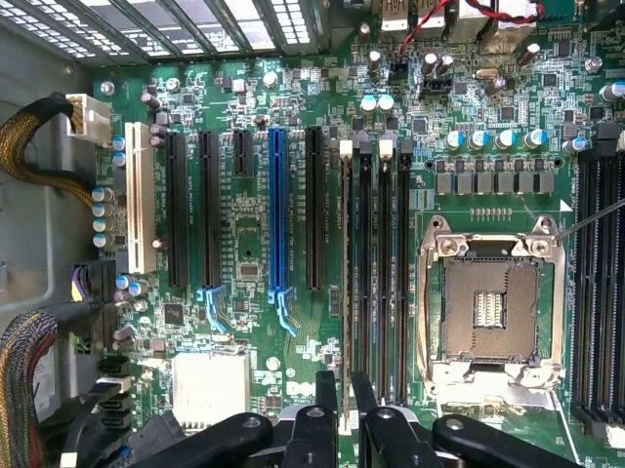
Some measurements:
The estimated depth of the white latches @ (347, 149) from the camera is 0.198 meters.
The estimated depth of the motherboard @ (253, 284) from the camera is 0.227 meters.
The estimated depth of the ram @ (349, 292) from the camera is 0.218 meters.
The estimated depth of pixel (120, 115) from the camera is 0.231 meters.
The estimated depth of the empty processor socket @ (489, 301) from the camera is 0.210 meters.
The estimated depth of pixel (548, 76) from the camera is 0.200 meters.
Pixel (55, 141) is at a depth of 0.216 meters.
